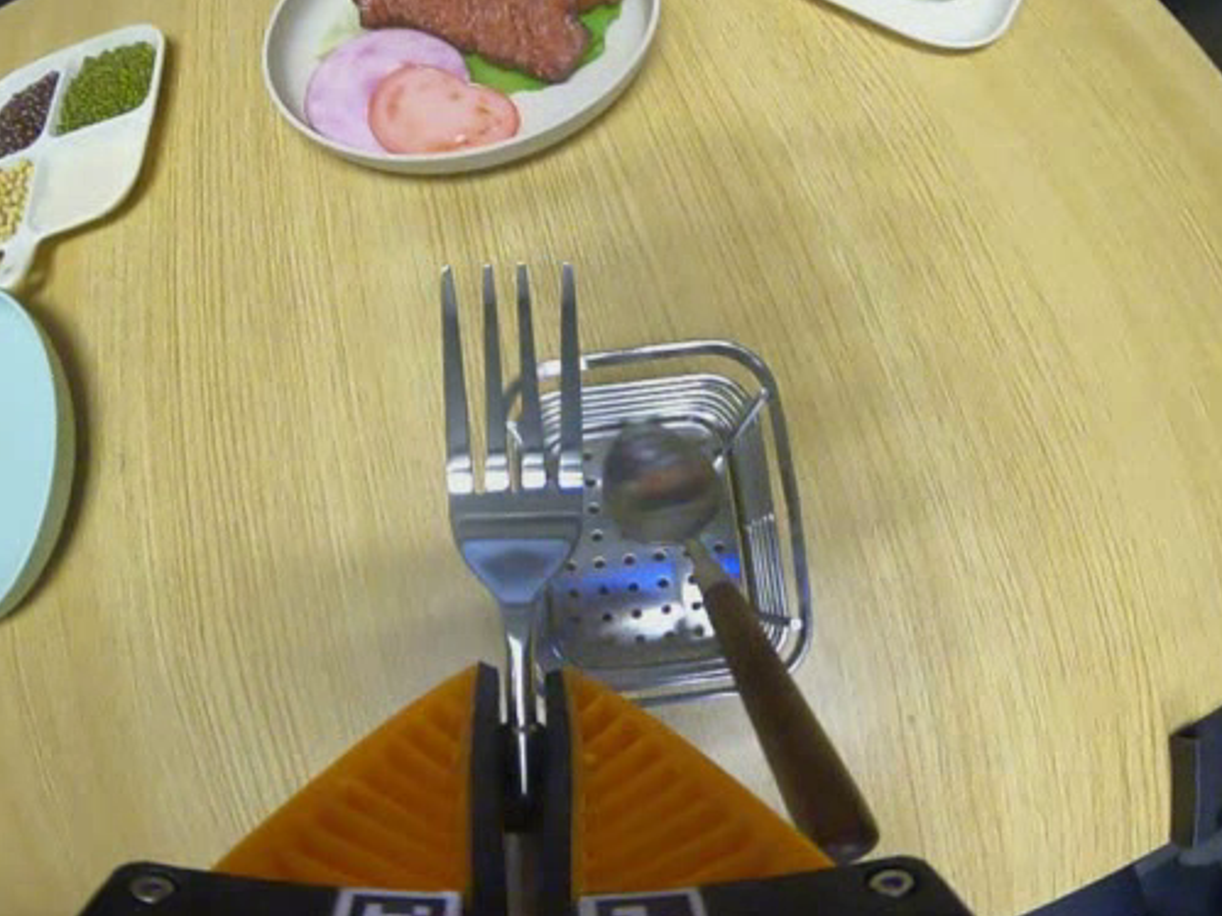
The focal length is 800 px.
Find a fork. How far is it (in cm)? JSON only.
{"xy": [520, 535], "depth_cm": 15.1}
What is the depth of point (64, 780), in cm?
29.1
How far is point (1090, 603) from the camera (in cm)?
24.7
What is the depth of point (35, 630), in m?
0.318
